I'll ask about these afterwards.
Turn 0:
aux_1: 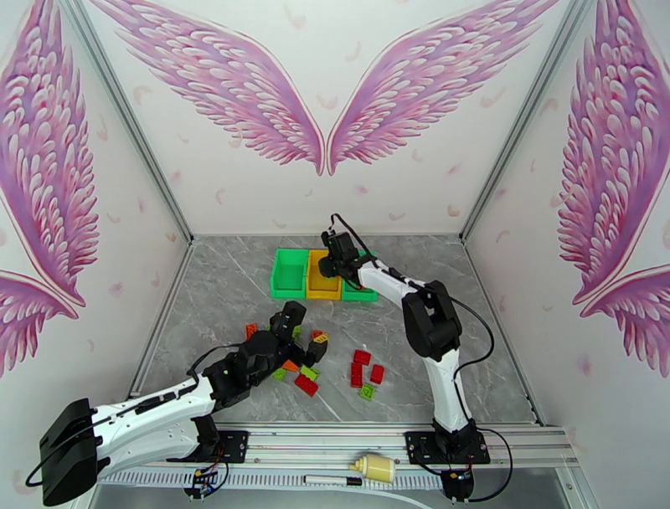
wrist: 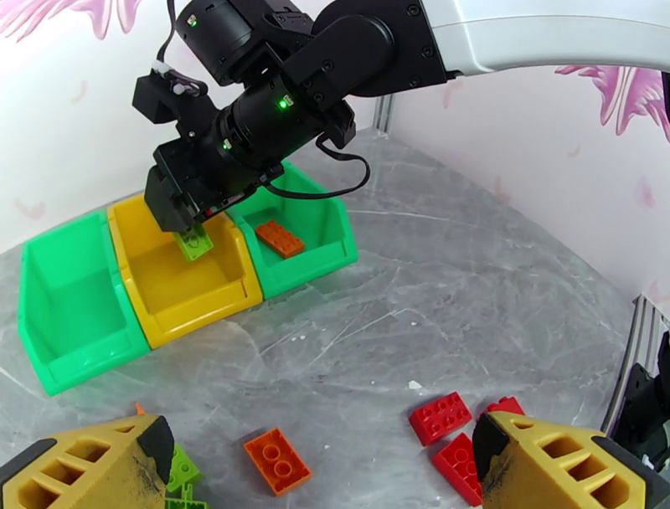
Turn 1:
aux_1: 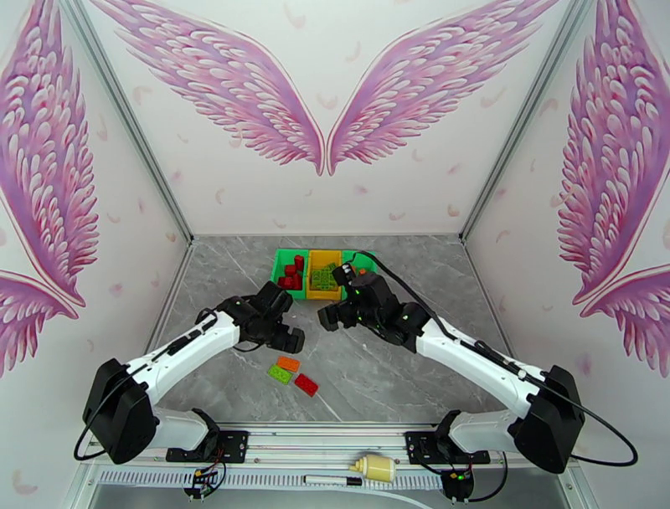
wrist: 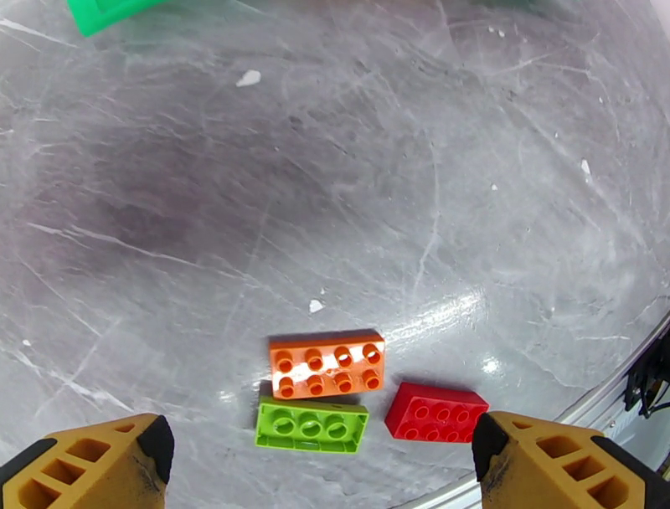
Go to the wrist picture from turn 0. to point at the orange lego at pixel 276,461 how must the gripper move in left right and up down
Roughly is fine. Left 4cm / down 16cm.
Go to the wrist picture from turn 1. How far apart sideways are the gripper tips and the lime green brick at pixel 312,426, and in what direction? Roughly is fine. Left 1cm.
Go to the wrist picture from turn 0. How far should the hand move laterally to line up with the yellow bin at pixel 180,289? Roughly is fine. Left 16cm.
